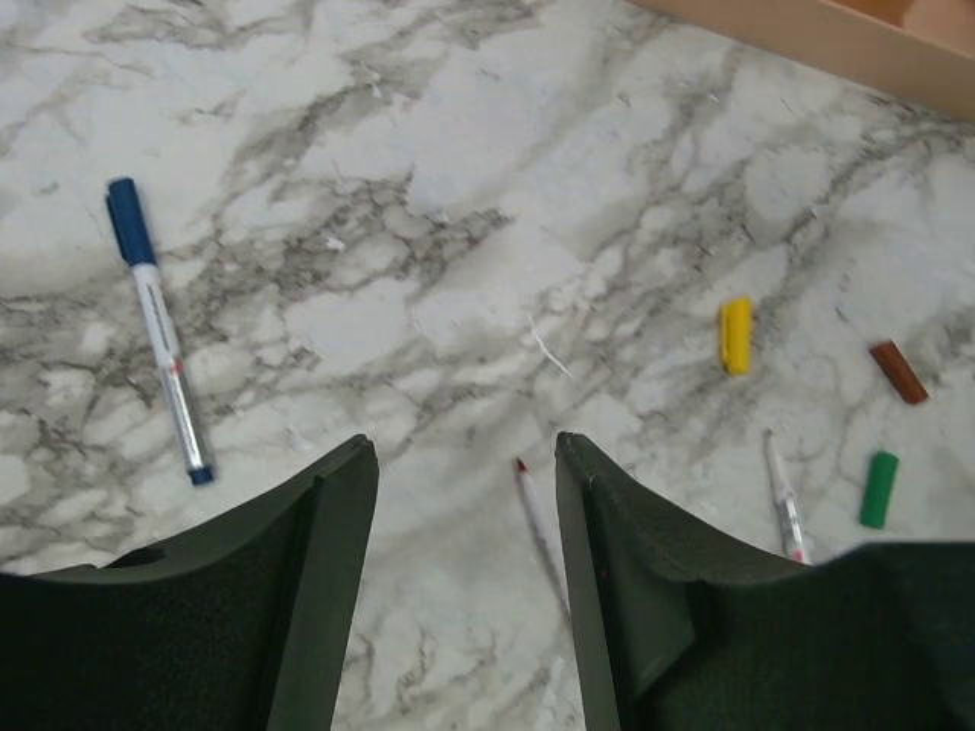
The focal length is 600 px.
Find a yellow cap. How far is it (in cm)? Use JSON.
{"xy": [736, 312], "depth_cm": 31.9}
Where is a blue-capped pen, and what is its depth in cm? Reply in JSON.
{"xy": [124, 198], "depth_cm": 26.4}
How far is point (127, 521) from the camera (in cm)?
25.0
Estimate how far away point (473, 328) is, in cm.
29.7
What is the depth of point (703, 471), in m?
0.309
